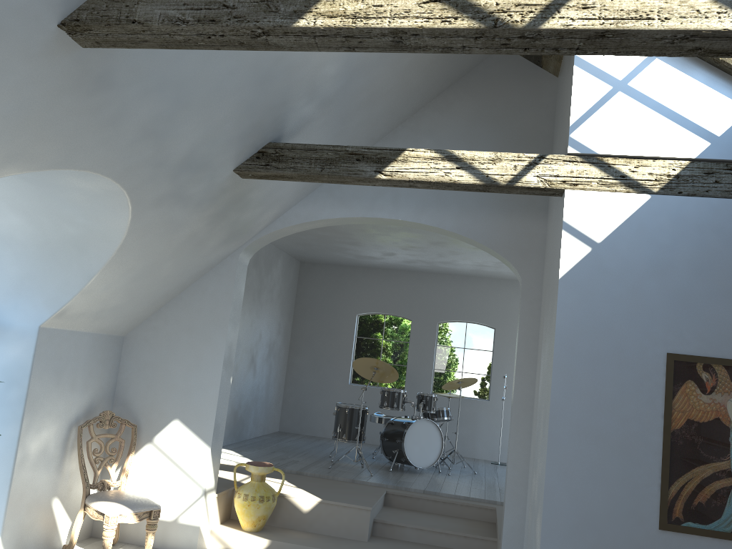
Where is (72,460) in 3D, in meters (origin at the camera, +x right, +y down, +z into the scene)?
(-2.48, 1.57, 5.36)

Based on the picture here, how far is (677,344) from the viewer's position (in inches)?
154

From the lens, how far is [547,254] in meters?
5.09

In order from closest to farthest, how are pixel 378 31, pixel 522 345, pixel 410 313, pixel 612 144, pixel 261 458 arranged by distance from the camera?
pixel 378 31 → pixel 612 144 → pixel 522 345 → pixel 261 458 → pixel 410 313

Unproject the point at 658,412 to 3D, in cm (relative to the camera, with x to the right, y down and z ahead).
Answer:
(178, 84, 387)

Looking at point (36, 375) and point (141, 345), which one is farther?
point (141, 345)

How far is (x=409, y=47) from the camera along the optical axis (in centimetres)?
258

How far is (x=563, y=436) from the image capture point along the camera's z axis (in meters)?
3.94

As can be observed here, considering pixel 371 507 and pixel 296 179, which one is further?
pixel 371 507

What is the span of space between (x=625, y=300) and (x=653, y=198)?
69cm

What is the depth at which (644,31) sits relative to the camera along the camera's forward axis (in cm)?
227

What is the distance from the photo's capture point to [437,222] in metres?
5.60

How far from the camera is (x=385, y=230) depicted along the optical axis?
779 centimetres

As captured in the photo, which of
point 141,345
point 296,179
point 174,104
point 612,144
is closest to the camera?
point 174,104

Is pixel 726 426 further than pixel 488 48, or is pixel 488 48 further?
pixel 726 426

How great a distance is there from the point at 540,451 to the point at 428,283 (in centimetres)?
646

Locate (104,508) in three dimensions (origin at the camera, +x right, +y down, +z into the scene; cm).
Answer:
(-207, 185, 501)

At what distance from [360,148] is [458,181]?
74 cm

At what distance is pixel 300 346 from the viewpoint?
10966 mm

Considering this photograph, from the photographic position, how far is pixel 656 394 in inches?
153

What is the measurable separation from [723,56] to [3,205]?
4462 mm

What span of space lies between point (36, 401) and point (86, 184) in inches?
75.4

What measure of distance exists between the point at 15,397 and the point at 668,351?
4609mm
